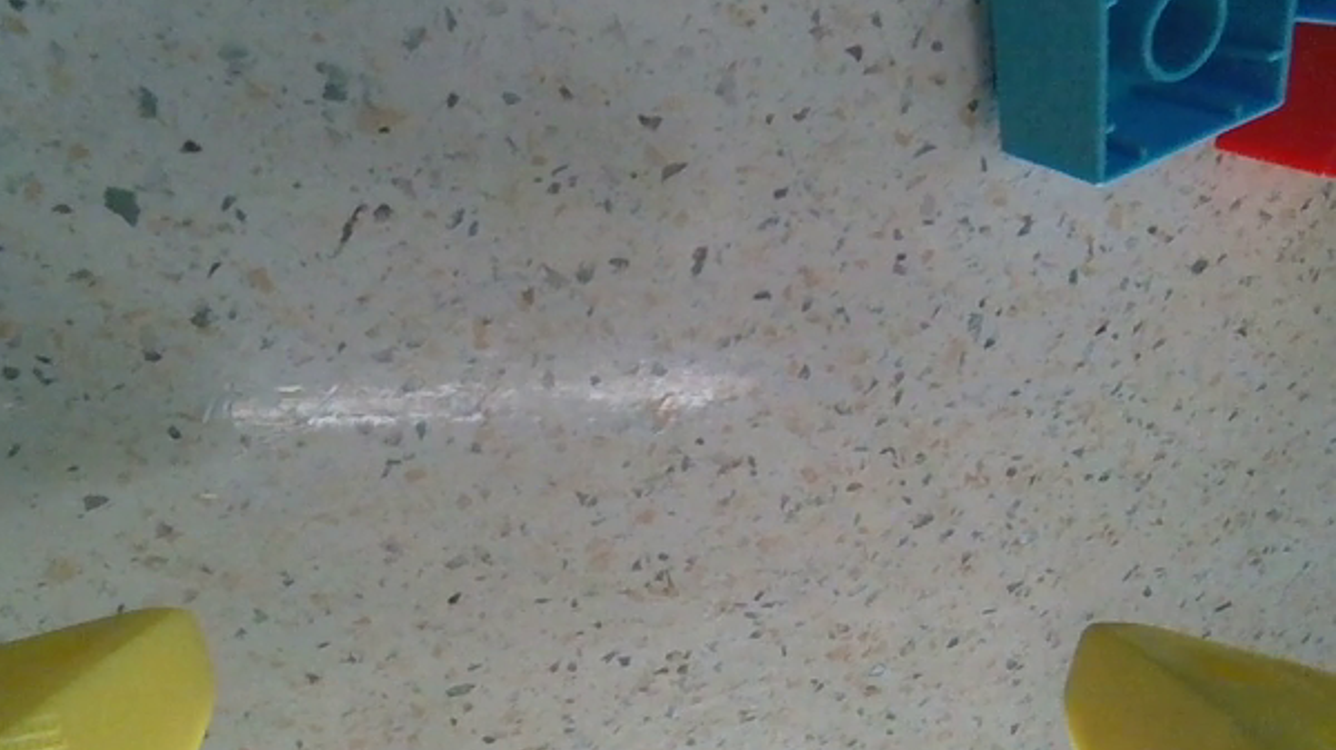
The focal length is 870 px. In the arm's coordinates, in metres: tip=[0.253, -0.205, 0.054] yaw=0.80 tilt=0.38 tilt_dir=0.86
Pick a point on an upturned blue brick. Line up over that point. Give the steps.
Upturned blue brick: at (1147, 12)
Going straight down, the gripper lands at: (528, 457)
Offset right in the image ≈ 0.075 m
Offset up in the image ≈ 0.062 m
Image right, in the arm's axes = (cos(yaw), sin(yaw)) = (cos(0.80), sin(0.80)) = (0.697, 0.717)
Image up, in the arm's axes = (-sin(yaw), cos(yaw)) = (-0.717, 0.697)
Move = offset right × image right + offset up × image up = 0.075 × (0.697, 0.717) + 0.062 × (-0.717, 0.697) = (0.008, 0.097) m
New position = tip + move = (0.253, -0.205) + (0.008, 0.097) = (0.261, -0.108) m
Distance to move = √(0.008² + 0.097²) = 0.097 m
Lined up to begin with (within 0.02 m)? 0.097 ≥ 0.02, so no
